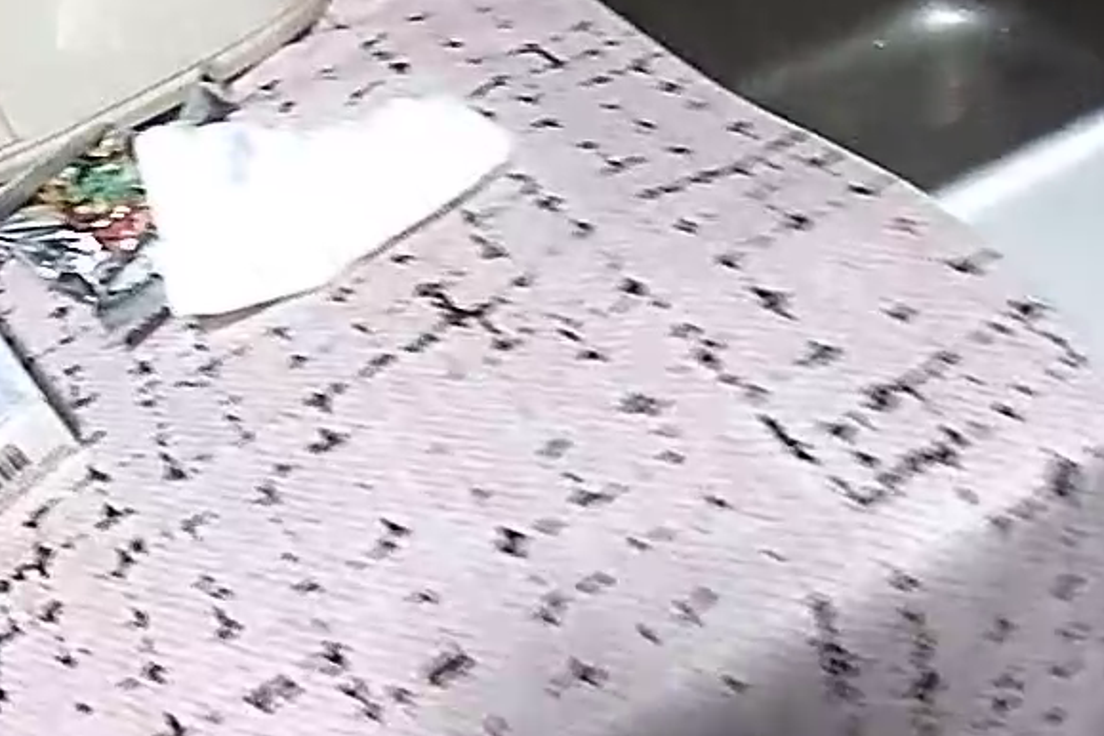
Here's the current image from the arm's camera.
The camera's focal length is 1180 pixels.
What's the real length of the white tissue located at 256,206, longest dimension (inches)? 4.1 in.
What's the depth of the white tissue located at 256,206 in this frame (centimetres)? 35.7 cm.
